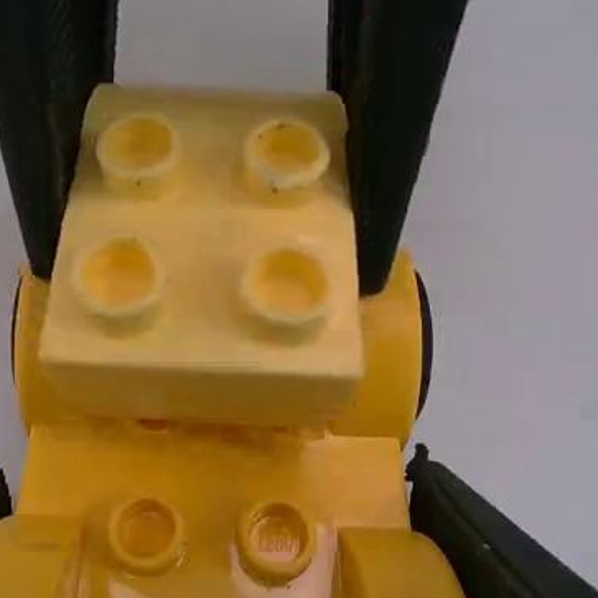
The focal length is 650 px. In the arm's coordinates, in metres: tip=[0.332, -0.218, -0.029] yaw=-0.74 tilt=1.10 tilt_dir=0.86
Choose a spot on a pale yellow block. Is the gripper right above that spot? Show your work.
Pale yellow block: pixel (154, 335)
Going straight down, the gripper lands at: (210, 501)
Offset right in the image ≈ -0.004 m
Offset up in the image ≈ 0.004 m
Image right, in the arm's axes = (cos(yaw), sin(yaw)) = (cos(-0.74), sin(-0.74)) = (0.738, -0.674)
Image up, in the arm's axes = (-sin(yaw), cos(yaw)) = (0.674, 0.738)
Move = offset right × image right + offset up × image up = -0.004 × (0.738, -0.674) + 0.004 × (0.674, 0.738) = (0.000, 0.006) m
Goal = tip + move = (0.332, -0.218) + (0.000, 0.006) = (0.332, -0.212) m
Length of the move = √(0.000² + 0.006²) = 0.006 m
Lined up (within 0.02 m)? 0.006 < 0.02, so yes
